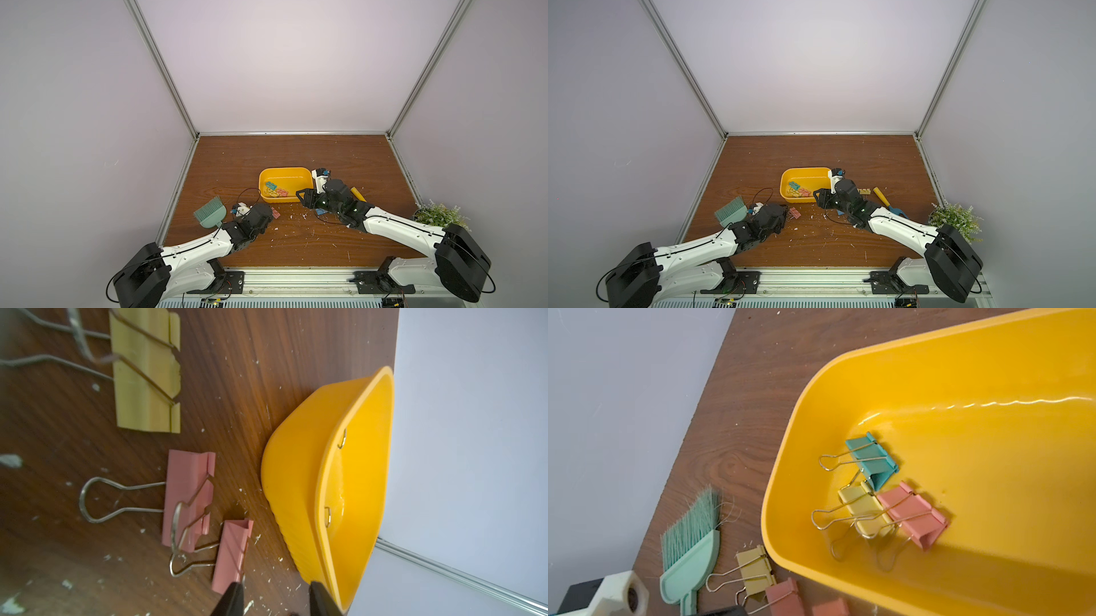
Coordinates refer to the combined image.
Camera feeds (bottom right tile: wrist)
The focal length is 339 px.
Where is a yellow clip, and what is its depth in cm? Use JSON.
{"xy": [755, 571], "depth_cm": 34.4}
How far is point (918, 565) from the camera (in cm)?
24.9
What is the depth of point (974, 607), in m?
0.213
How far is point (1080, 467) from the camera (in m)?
0.207
